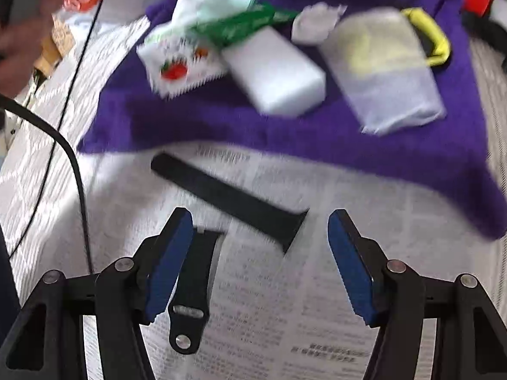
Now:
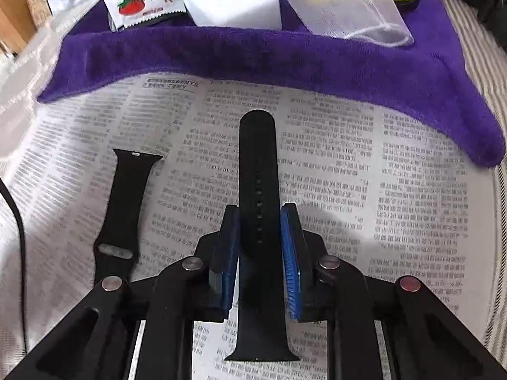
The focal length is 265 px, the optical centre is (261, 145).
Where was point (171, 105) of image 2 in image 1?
[226, 180]
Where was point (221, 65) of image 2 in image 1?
[272, 145]
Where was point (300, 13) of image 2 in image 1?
[342, 83]
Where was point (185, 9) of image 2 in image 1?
[228, 72]
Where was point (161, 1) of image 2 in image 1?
[203, 64]
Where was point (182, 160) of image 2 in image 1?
[240, 234]
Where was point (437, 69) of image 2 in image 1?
[464, 162]
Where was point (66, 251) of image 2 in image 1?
hidden
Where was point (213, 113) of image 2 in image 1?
[266, 191]
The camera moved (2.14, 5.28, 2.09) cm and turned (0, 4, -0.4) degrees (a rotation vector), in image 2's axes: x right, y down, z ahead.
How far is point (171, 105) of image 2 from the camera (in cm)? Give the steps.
In image 1: (226, 180)
Lens distortion: small
Without the rotation = (226, 180) rotated by (0, -4, 0.4) degrees = (207, 180)
Disparity in y = 180 - 105 = 75 px
Pixels from centre = 180 - 145 = 35 px
Depth = (focal length · move down - pixels from centre · move ahead) / disparity = (265 · 5.28 - 35 · 2.09) / 75 = (1399.2 - 73.15) / 75 = 1326.05 / 75 = 17.7 cm
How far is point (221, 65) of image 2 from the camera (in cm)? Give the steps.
In image 1: (272, 145)
Lens distortion: small
Without the rotation = (272, 145) rotated by (0, -4, 0.4) degrees = (253, 145)
Disparity in y = 145 - 65 = 80 px
Pixels from centre = 145 - 145 = 0 px
Depth = (focal length · move down - pixels from centre · move ahead) / disparity = (265 · 5.28 - 0 · 2.09) / 80 = (1399.2 - 0) / 80 = 1399.2 / 80 = 17.5 cm
